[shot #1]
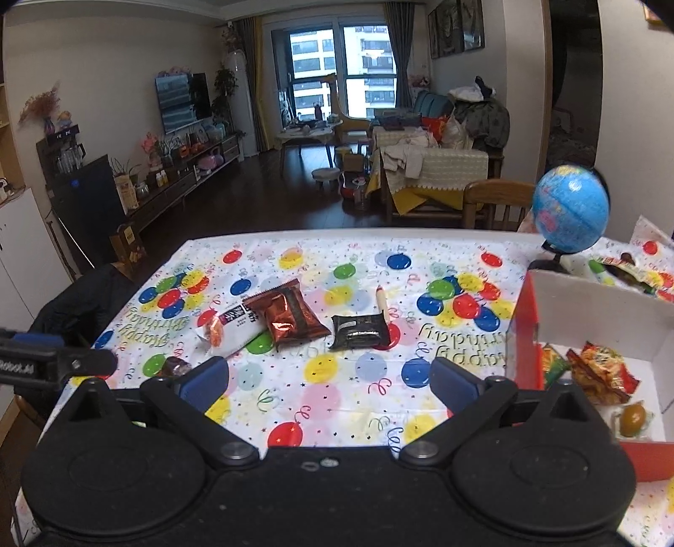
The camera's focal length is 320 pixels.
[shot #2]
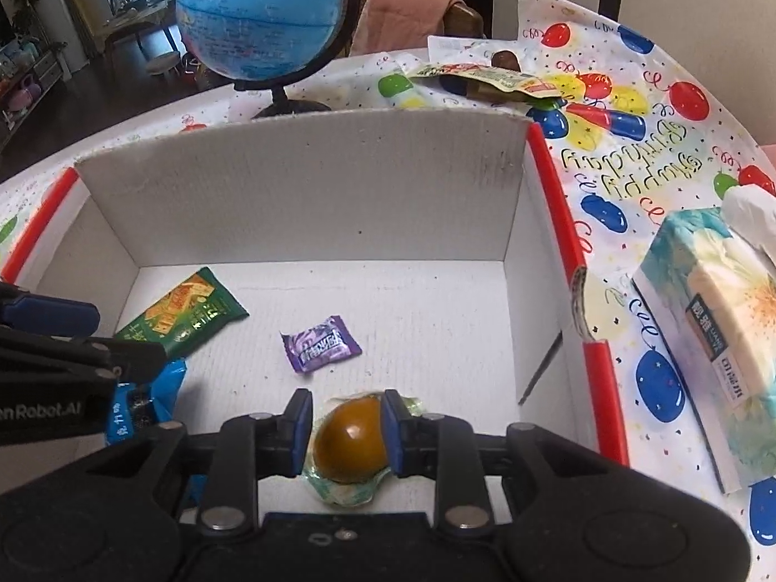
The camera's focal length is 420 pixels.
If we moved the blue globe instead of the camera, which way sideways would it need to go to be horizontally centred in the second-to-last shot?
Left
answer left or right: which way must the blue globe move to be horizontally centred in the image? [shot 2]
Right
